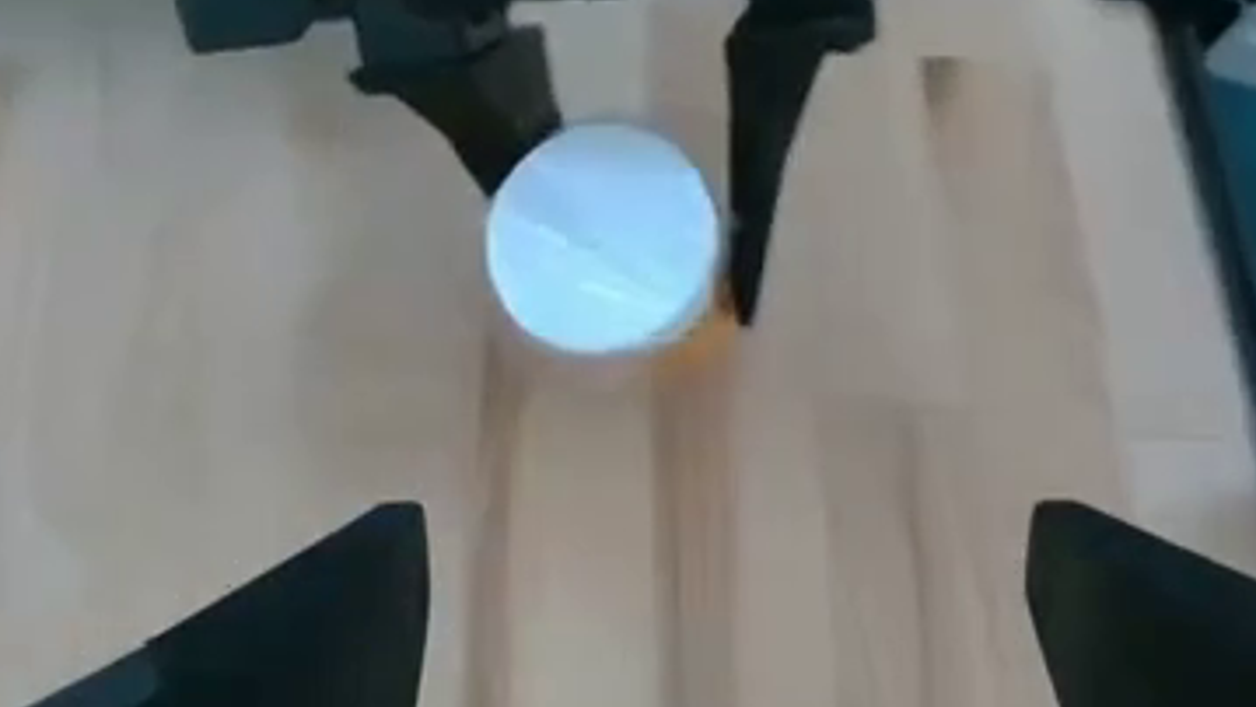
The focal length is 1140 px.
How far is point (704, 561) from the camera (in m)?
0.30
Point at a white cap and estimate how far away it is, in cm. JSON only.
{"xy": [603, 232], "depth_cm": 21.9}
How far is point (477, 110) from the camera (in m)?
0.24
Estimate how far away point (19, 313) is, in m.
0.30
